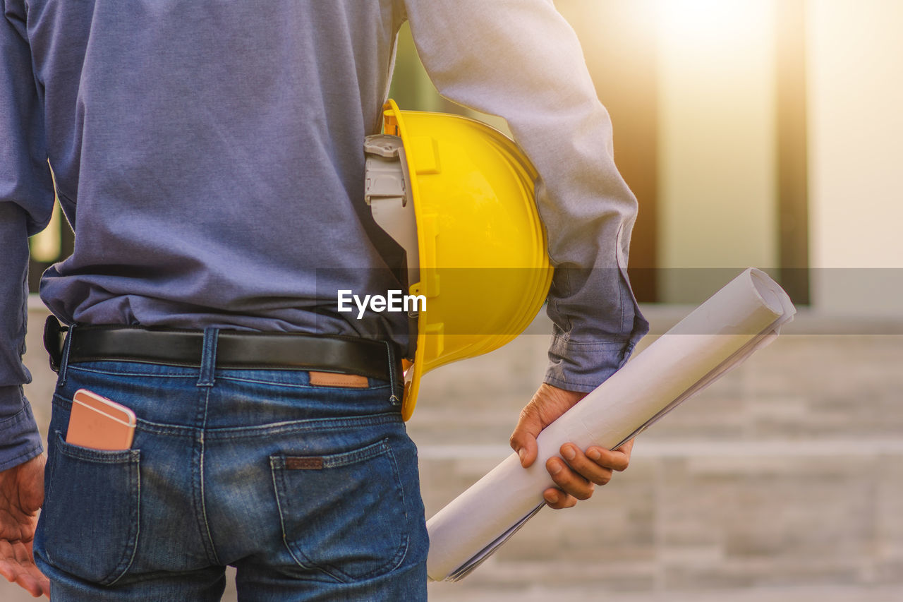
> I'm about to grab the black leather belt. How wide is it? (Unit: centimetres)
3.2 cm
> Determine the physical width of the rolled blueprint. (Unit: centimetres)
6.1 cm
> Let me know the length of the rolled blueprint. (Unit: centimetres)
46.6 cm
